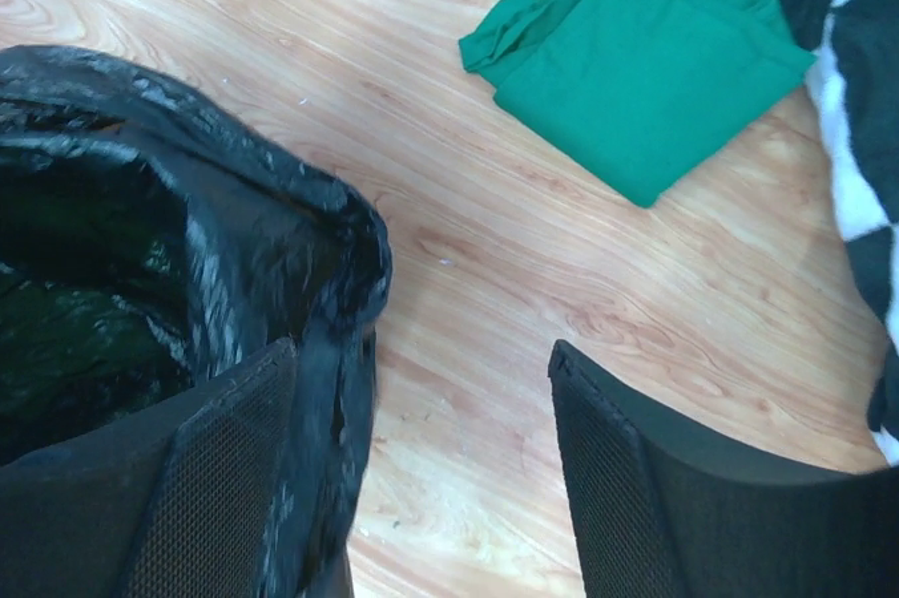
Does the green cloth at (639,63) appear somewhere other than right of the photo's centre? no
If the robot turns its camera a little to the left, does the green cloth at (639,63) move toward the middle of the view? no
